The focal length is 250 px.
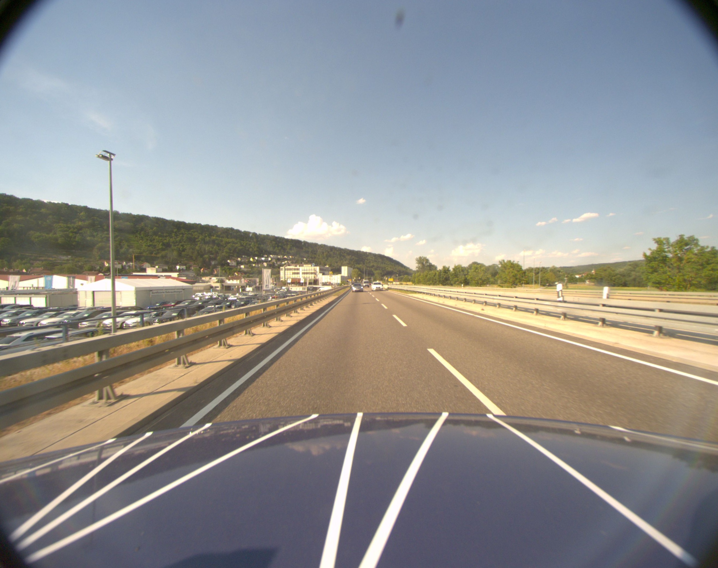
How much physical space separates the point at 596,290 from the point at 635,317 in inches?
634

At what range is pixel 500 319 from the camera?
30.8ft

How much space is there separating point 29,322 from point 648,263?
210ft

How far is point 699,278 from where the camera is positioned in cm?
2480

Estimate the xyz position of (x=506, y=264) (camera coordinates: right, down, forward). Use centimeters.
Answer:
(3375, -511, 5810)

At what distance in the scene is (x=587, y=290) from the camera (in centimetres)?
1899

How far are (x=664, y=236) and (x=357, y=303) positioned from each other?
3465 centimetres

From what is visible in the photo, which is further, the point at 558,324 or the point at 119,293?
the point at 119,293

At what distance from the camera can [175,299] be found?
154ft

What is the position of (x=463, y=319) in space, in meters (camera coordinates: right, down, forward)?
(4.06, 1.27, 9.96)

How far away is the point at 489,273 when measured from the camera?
231ft

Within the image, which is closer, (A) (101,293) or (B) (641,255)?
(B) (641,255)

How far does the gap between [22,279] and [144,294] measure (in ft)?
150

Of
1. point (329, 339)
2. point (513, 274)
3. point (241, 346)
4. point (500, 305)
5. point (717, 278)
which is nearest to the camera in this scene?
point (241, 346)

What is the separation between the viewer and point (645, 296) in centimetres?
1491

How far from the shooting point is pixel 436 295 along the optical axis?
23647 millimetres

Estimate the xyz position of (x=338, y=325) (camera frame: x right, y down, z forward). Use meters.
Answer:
(-0.85, 1.50, 9.85)

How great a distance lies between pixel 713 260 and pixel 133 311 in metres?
57.9

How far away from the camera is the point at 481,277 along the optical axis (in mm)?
71506

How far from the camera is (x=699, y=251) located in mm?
25859

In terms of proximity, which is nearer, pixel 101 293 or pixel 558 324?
pixel 558 324

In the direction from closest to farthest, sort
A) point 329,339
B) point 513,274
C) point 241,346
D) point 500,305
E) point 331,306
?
point 241,346, point 329,339, point 500,305, point 331,306, point 513,274

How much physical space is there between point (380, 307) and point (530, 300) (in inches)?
290
